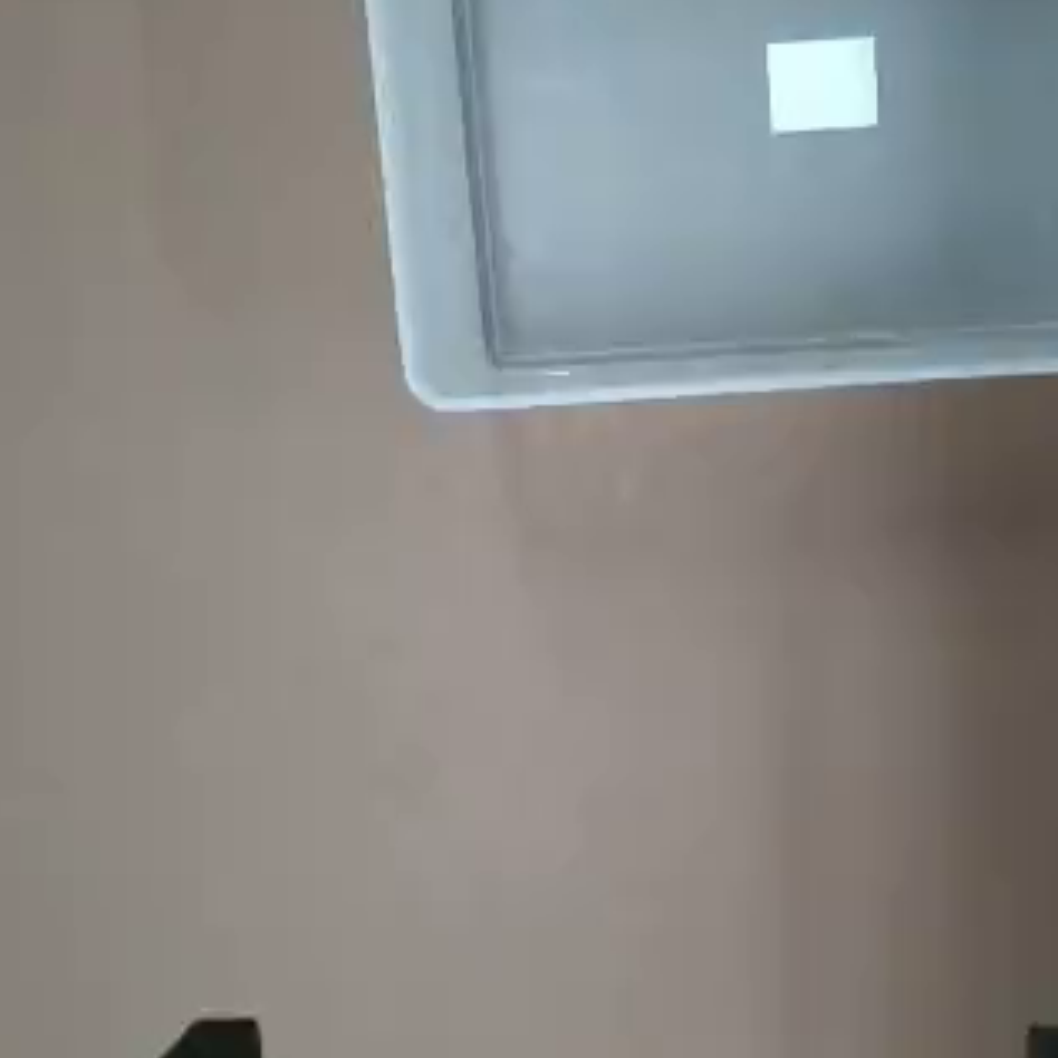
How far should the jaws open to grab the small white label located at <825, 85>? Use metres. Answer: ~0.045m
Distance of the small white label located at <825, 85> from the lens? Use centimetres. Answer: ~54.8cm
